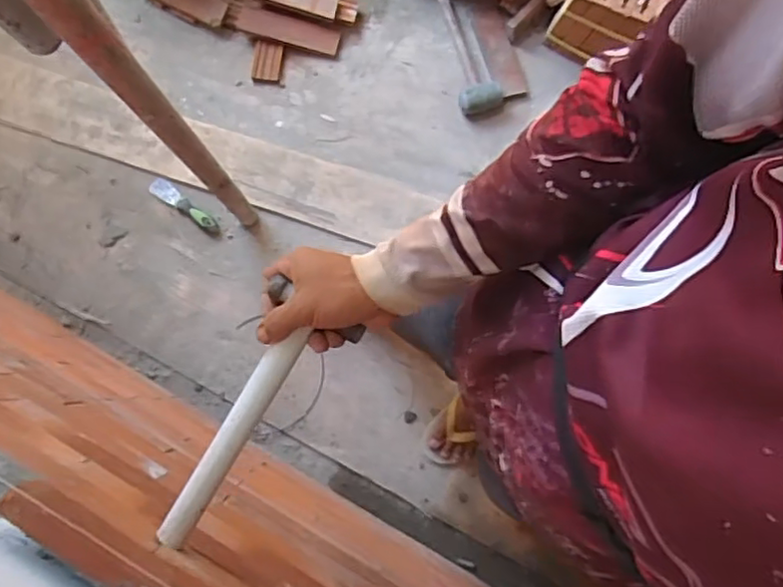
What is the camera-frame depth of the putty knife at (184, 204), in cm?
139.6
